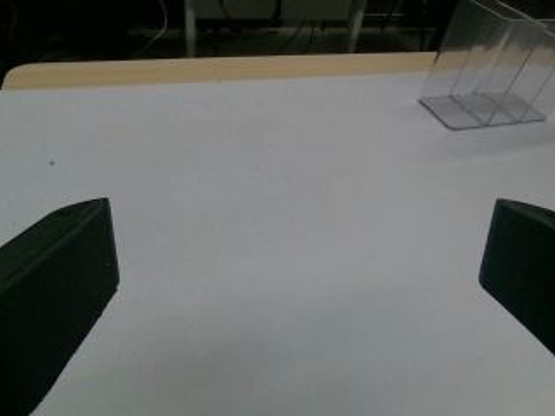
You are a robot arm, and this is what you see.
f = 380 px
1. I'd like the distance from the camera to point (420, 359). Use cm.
19.5 centimetres
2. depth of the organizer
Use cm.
33.6 centimetres
